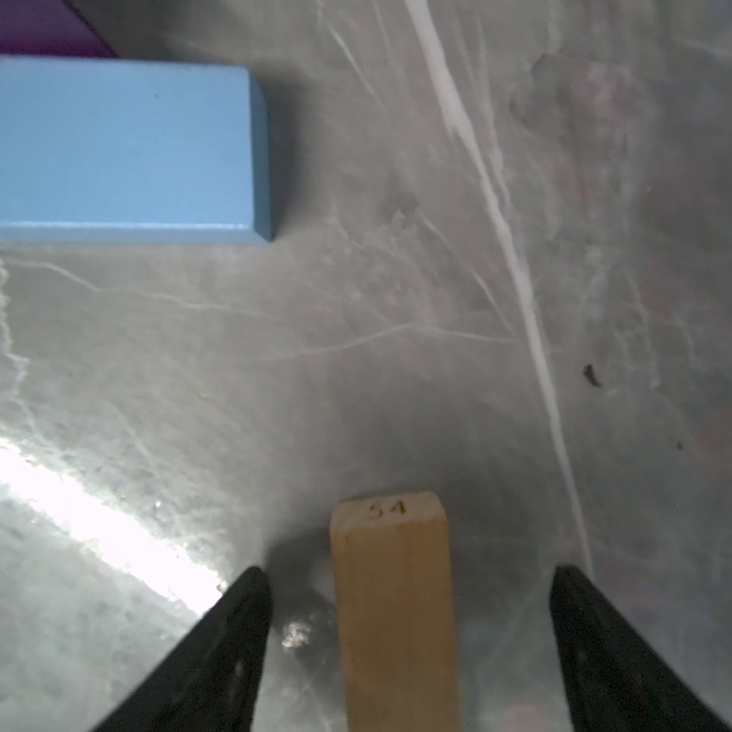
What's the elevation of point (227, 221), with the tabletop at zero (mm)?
15 millimetres
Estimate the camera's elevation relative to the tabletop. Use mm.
90 millimetres
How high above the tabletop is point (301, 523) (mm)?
0 millimetres
